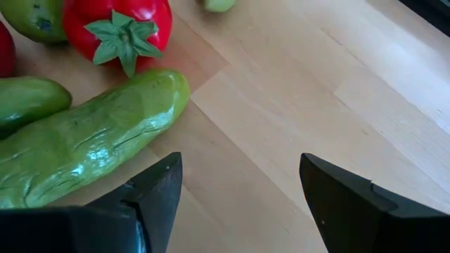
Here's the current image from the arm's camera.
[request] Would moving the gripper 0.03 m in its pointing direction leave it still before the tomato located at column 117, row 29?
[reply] yes
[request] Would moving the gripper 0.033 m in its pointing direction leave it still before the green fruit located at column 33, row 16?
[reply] yes
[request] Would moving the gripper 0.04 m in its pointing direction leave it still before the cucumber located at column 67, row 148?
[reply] no
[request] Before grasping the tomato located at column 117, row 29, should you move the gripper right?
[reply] no
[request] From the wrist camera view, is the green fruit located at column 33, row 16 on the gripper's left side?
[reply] yes
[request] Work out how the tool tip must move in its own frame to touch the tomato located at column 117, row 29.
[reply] left 0.076 m, up 0.063 m, forward 0.056 m
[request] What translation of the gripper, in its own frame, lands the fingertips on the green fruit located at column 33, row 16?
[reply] left 0.142 m, up 0.072 m, forward 0.077 m
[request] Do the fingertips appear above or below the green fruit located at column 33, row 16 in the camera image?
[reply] below
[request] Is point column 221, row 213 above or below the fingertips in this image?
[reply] below
